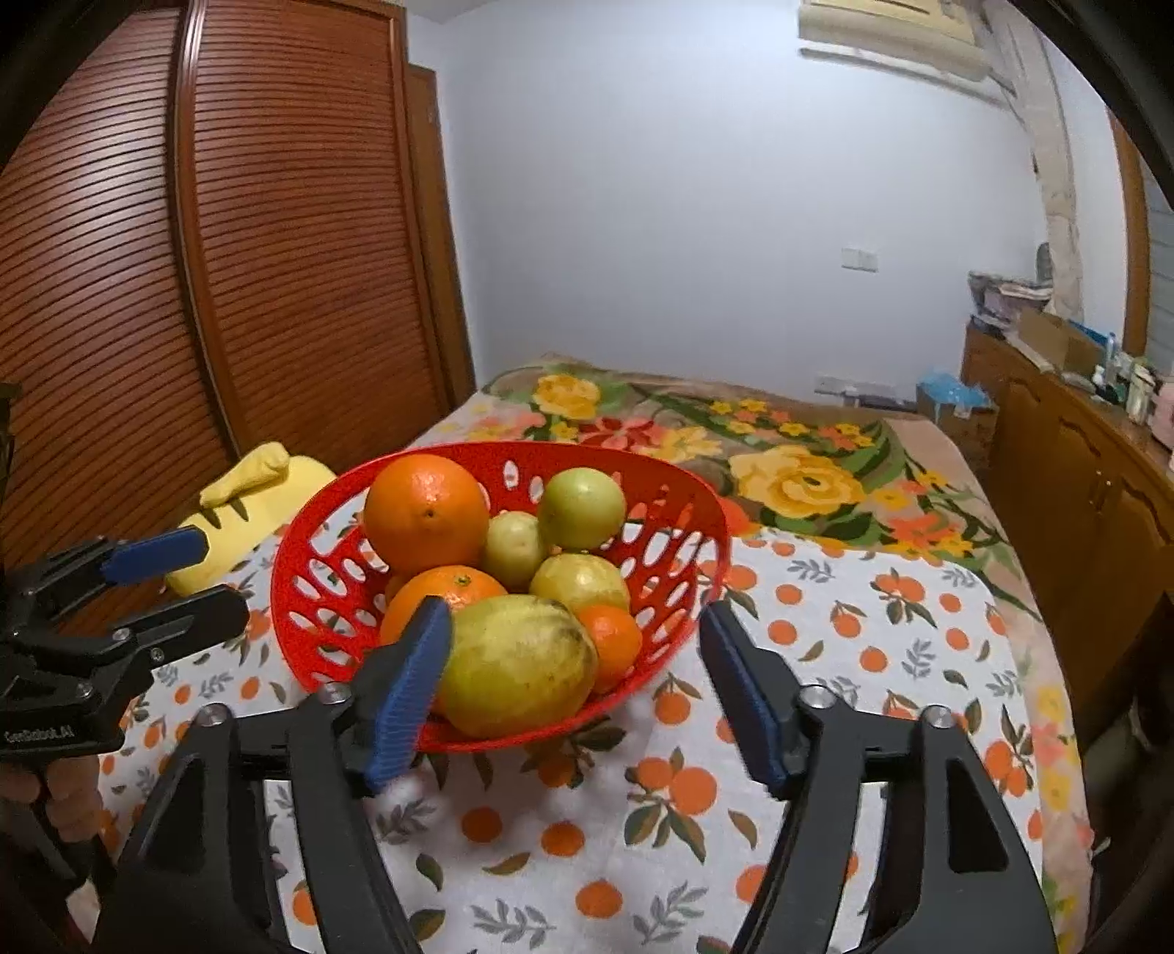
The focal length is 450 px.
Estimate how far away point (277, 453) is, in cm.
68.9
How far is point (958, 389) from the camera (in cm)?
127.8
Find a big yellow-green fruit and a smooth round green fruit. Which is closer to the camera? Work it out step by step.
Big yellow-green fruit: at (523, 664), depth ≈ 14.5 cm
Smooth round green fruit: at (580, 508), depth ≈ 26.4 cm
Comparison: 14.5 < 26.4
Answer: big yellow-green fruit
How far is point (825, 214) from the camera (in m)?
1.443
